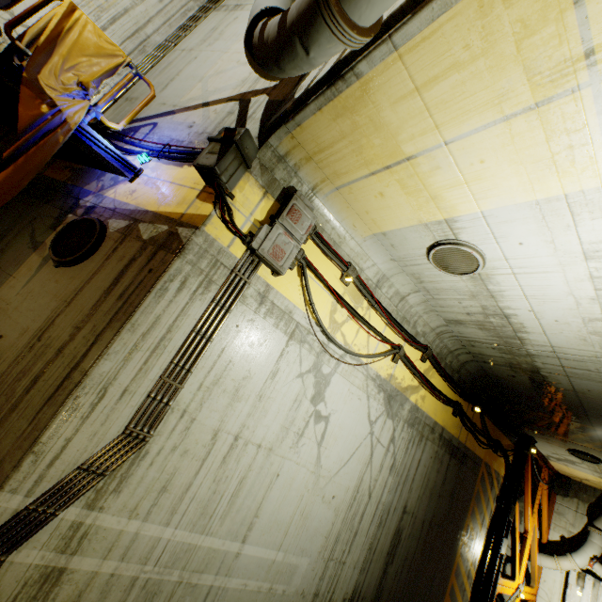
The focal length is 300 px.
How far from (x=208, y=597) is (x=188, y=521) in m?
1.18

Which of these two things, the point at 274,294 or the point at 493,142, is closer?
the point at 493,142

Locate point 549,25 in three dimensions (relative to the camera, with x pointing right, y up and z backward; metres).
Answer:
(1.82, 2.01, -2.20)

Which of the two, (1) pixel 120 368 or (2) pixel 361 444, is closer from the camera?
(1) pixel 120 368

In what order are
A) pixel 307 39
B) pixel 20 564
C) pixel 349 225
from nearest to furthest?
1. pixel 307 39
2. pixel 20 564
3. pixel 349 225

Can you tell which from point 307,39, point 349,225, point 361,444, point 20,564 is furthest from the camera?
point 361,444

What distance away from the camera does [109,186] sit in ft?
15.6

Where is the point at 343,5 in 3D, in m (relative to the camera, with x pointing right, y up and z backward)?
(0.31, 2.16, -2.20)

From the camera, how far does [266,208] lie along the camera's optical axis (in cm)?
445

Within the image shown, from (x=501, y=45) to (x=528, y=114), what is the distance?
25.4 inches

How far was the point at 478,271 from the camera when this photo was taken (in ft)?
15.2

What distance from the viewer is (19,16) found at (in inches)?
157

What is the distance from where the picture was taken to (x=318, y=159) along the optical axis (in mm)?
4371

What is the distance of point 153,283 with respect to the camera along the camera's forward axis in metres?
3.62

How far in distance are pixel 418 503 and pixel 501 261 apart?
5797 millimetres

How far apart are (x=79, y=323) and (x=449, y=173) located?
15.6 ft

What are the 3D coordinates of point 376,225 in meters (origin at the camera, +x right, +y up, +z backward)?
(1.25, 1.25, -4.99)

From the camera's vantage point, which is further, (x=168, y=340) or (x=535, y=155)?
(x=168, y=340)

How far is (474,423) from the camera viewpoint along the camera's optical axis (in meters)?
8.34

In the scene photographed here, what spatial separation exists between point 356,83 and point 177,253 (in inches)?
110

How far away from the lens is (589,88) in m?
2.38

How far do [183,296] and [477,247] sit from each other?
411 cm

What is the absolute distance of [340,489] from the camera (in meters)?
5.45
